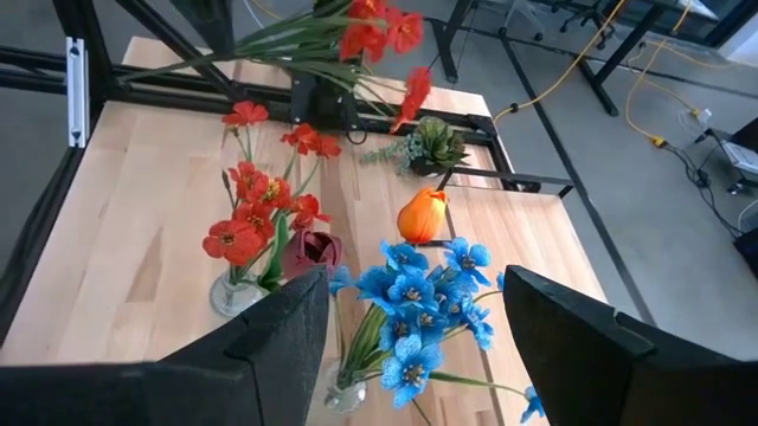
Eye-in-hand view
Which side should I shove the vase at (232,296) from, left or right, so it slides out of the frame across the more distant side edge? left
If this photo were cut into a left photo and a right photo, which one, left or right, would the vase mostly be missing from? right
